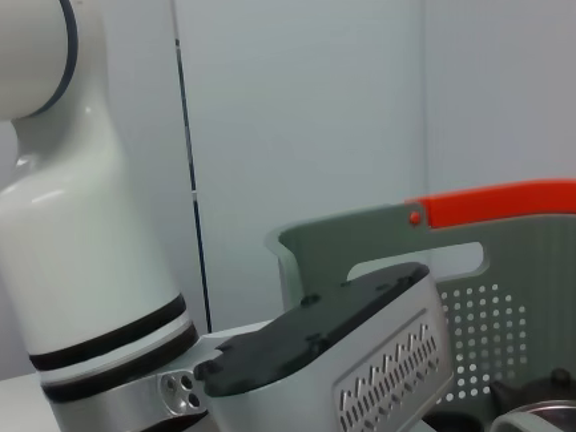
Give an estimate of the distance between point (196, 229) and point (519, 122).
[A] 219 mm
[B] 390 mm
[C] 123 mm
[B] 390 mm

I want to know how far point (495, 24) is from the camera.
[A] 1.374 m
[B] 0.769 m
[B] 0.769 m

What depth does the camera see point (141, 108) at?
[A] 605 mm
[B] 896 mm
[B] 896 mm

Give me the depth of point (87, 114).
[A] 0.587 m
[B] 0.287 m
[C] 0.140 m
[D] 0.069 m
[B] 0.287 m

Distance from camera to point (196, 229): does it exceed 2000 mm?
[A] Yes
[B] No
[B] No

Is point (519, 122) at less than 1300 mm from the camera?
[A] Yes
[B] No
[A] Yes

